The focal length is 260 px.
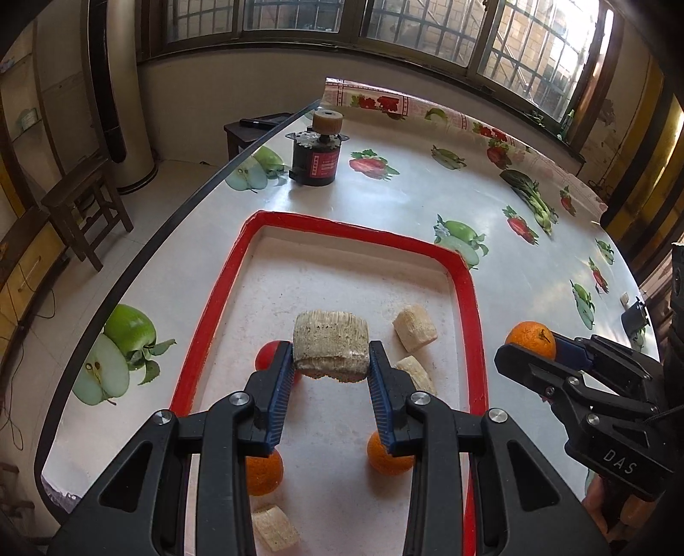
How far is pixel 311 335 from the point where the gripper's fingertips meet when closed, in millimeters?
27

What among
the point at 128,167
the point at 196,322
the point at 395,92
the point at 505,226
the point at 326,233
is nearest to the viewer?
the point at 196,322

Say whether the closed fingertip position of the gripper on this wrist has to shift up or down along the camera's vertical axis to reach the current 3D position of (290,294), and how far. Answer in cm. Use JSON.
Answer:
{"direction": "up", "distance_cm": 2.3}

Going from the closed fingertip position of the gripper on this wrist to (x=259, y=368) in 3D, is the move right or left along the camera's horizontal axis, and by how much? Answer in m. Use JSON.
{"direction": "left", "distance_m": 0.043}

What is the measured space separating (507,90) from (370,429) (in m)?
1.530

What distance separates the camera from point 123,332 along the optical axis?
0.157 meters

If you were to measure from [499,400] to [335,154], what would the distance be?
1.032 feet

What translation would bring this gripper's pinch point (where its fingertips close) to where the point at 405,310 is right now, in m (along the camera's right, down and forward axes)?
(0.057, -0.013, 0.058)

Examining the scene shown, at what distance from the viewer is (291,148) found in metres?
0.340

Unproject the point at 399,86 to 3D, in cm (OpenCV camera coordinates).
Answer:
(33.8, -92.2, 97.1)

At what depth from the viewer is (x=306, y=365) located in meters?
0.103

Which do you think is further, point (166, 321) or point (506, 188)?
point (506, 188)

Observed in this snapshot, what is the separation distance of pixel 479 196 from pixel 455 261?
0.225 meters

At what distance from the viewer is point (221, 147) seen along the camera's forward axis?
1480mm

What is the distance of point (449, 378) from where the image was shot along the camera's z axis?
0.622ft

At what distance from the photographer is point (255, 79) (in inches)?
42.63

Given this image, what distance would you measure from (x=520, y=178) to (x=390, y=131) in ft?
0.992

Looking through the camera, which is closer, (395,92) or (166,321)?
(166,321)

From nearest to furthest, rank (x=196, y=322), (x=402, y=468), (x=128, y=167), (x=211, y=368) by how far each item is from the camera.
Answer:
(x=402, y=468), (x=211, y=368), (x=196, y=322), (x=128, y=167)

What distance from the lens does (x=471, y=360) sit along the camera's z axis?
18.5 centimetres

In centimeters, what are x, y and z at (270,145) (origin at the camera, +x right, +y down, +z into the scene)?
(-7.8, -18.2, 31.7)

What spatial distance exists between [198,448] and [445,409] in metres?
0.080

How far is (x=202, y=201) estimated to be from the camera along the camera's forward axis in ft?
0.779

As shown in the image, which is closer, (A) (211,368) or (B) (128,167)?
(A) (211,368)

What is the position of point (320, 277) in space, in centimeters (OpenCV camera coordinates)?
(-0.7, -0.3, 22.9)

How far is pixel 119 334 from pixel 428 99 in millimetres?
1375

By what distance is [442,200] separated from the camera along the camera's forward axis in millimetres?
340
